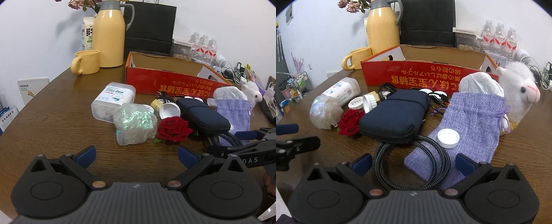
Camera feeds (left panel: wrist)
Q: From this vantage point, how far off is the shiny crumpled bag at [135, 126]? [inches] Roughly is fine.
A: 7 inches
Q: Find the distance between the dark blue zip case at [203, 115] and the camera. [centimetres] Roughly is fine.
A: 21 centimetres
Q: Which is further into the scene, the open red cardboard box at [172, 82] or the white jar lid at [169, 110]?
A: the open red cardboard box
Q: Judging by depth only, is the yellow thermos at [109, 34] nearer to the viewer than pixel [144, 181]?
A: nope
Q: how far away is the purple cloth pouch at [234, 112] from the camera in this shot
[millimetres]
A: 245 millimetres
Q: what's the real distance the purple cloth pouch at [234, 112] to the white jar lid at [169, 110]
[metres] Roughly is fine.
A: 0.17 metres
